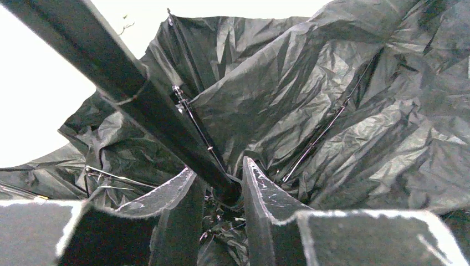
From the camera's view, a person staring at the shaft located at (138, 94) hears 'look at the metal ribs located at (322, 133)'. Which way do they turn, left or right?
Right
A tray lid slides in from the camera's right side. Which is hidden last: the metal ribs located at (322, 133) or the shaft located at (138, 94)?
The shaft
